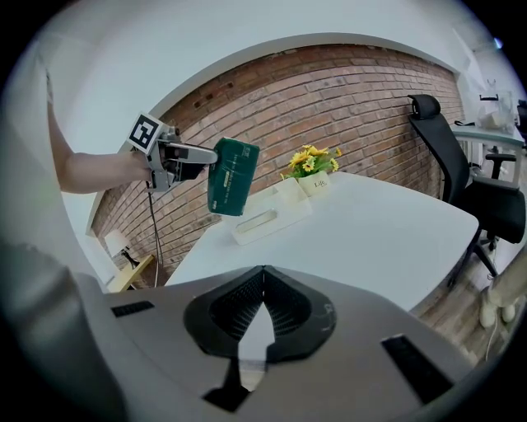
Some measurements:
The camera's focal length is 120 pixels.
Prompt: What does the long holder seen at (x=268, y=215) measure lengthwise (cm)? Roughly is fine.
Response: It measures roughly 24 cm.

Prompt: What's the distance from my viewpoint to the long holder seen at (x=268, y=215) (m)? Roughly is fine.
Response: Looks like 0.34 m.

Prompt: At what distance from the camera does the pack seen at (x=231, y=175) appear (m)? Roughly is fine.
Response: 0.24 m or so.

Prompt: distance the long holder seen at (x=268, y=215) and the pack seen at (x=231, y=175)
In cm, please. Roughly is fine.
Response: Straight line: 15 cm.

